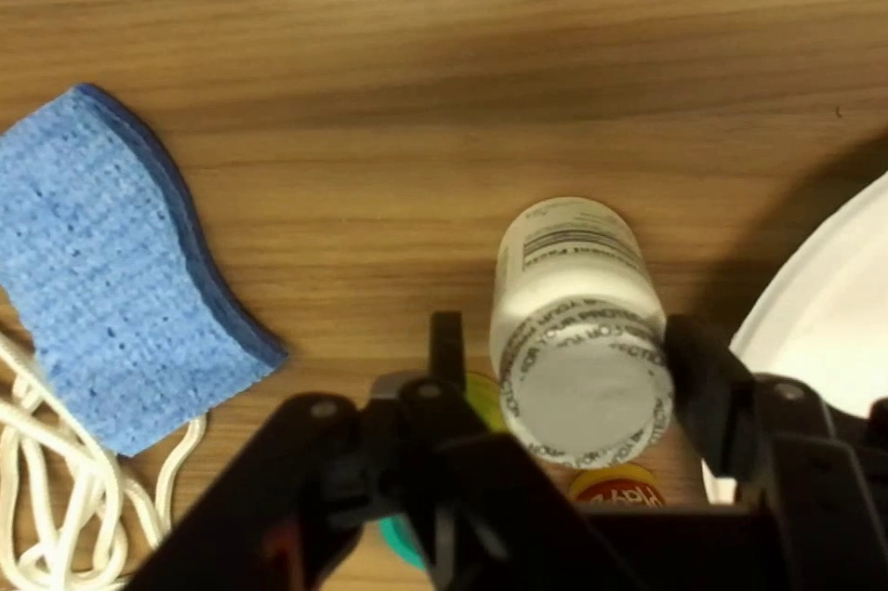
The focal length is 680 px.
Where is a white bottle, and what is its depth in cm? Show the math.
Position in the image: (576, 329)
Opposite edges: (490, 343), (664, 322)
Apparent size = √((664 - 490)² + (343 - 322)²) = 175 px
True size ≈ 4.2 cm
Depth = focal length · true size / apparent size = 680 · 4.2 / 175 = 16.3 cm
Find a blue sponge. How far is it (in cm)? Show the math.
Position in the image: (64, 206)
Opposite edges: (7, 132), (200, 413)
Apparent size = √((200 - 7)² + (413 - 132)²) = 341 px
True size ≈ 10.7 cm
Depth = focal length · true size / apparent size = 680 · 10.7 / 341 = 21.3 cm
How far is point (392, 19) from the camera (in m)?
0.20
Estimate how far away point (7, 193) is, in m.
0.21
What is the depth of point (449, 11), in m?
0.20
